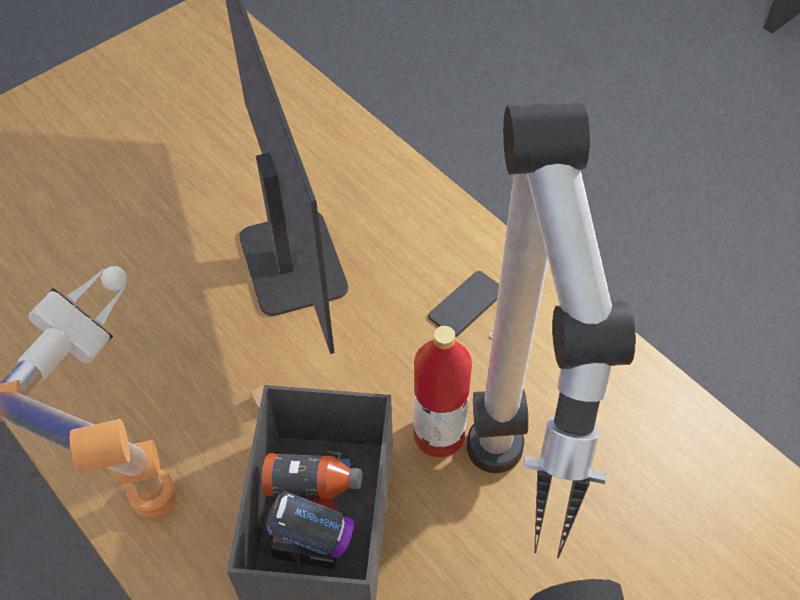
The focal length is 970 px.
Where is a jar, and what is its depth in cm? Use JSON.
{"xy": [309, 525], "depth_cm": 137.0}
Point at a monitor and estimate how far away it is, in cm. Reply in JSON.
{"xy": [283, 201], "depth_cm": 167.2}
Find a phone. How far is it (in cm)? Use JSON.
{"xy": [466, 303], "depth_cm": 180.6}
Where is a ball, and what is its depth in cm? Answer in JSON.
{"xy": [114, 278], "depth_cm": 166.4}
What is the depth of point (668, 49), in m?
3.312
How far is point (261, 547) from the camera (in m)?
1.546
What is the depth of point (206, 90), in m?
2.150
